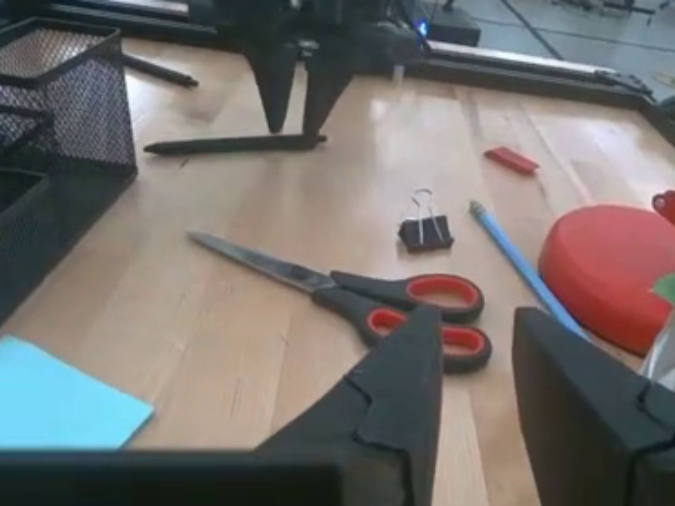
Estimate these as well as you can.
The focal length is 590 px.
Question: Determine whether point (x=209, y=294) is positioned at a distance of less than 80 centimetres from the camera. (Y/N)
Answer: Y

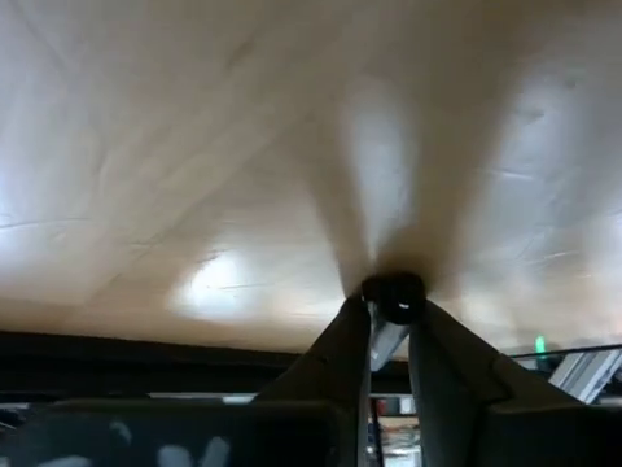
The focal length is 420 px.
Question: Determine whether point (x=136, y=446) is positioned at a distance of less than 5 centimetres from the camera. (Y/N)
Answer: Y

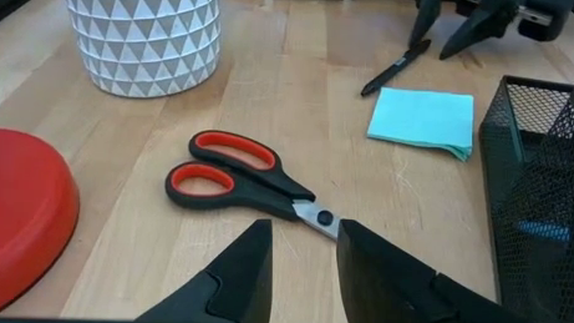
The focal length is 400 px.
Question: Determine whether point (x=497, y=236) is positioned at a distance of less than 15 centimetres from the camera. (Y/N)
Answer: N

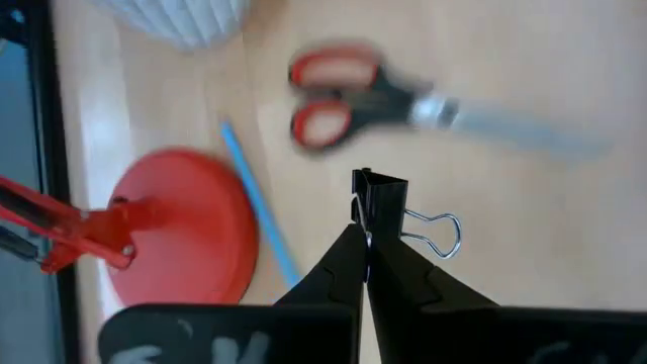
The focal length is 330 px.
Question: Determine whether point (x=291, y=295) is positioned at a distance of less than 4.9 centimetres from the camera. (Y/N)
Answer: N

